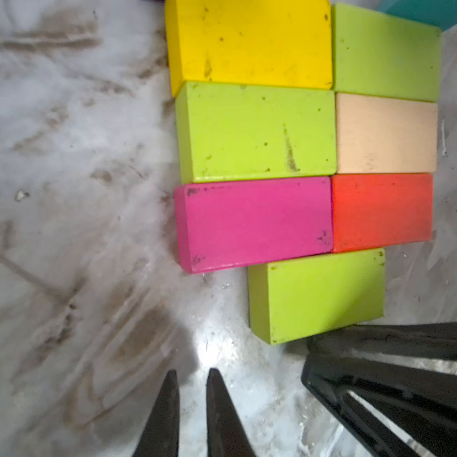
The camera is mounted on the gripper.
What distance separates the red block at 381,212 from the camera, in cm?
The red block at 381,212 sits about 11.0 cm away.
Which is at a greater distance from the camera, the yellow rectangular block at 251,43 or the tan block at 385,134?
The tan block is the farther one.
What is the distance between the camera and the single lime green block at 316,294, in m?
0.102 m, roughly.
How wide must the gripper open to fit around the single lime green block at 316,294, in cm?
About 3.0 cm across.
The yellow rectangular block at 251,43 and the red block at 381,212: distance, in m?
The distance is about 0.083 m.
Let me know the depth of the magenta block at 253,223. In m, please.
Roughly 0.091 m.
